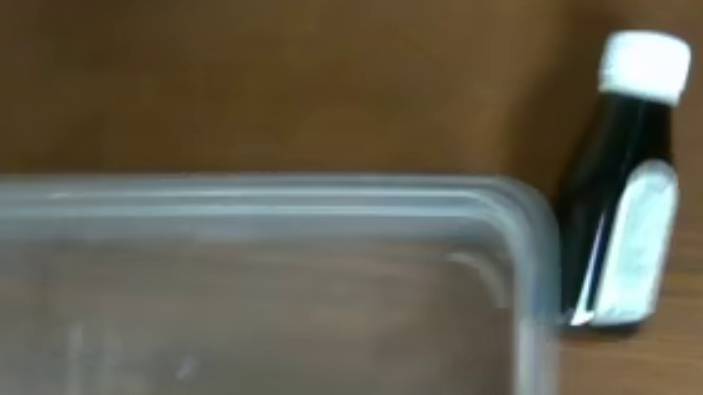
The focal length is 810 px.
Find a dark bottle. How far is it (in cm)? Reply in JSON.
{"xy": [619, 185], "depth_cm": 30.4}
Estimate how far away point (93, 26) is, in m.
0.37
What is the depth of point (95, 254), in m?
0.37
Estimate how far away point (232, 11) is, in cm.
36.1
